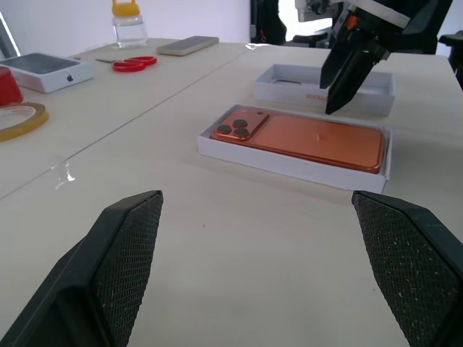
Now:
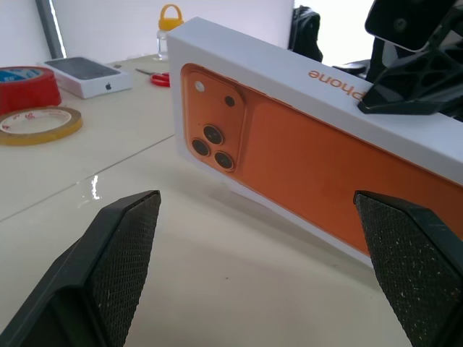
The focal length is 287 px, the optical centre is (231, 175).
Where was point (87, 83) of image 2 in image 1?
[47, 77]
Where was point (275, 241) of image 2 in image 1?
[246, 190]
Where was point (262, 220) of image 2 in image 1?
[234, 174]
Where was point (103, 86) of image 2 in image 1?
[64, 78]
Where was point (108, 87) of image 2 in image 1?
[70, 79]
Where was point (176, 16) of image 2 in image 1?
[128, 1]
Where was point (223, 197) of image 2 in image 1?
[195, 161]
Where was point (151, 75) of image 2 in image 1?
[112, 63]
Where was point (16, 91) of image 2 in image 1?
out of view
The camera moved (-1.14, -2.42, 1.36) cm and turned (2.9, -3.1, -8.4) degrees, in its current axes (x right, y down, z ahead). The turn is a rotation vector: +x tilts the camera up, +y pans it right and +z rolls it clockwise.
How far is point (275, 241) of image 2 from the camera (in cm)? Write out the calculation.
In image 1: (246, 190)
Lens distortion: small
With the camera's turn undone = (246, 190) rotated by (-2.9, 3.1, 8.4) degrees = (258, 208)
Disparity in y = 208 - 241 = -33 px
Pixels from centre = 208 - 175 = 33 px
Depth = (focal length * move down - pixels from centre * move ahead) / disparity = (287 * (-2.42) - 33 * 1.36) / (-33) = (-694.54 - 44.88) / (-33) = -739.42 / (-33) = 22.4 cm
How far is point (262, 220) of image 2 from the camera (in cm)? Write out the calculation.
In image 1: (234, 174)
Lens distortion: small
With the camera's turn undone = (234, 174) rotated by (-2.9, 3.1, 8.4) degrees = (249, 190)
Disparity in y = 190 - 220 = -30 px
Pixels from centre = 190 - 175 = 15 px
Depth = (focal length * move down - pixels from centre * move ahead) / disparity = (287 * (-2.42) - 15 * 1.36) / (-30) = (-694.54 - 20.4) / (-30) = -714.94 / (-30) = 23.8 cm
